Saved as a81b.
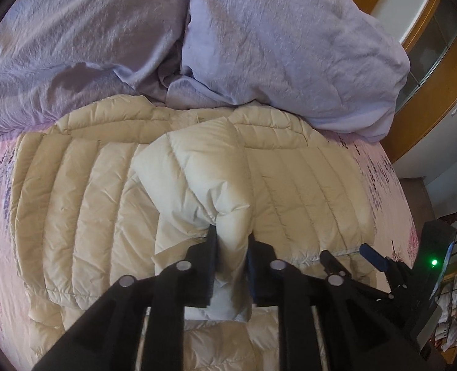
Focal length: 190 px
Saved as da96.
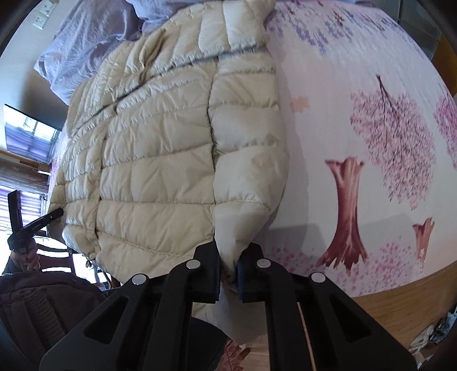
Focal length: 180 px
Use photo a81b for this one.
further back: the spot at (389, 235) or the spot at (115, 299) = spot at (389, 235)
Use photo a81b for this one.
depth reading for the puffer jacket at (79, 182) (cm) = 17.7
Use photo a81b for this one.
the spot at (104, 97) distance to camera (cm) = 23.6
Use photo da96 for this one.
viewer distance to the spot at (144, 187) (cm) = 16.3
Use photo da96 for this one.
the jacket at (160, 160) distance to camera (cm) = 16.6
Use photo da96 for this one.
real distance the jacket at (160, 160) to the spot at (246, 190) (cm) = 9.6
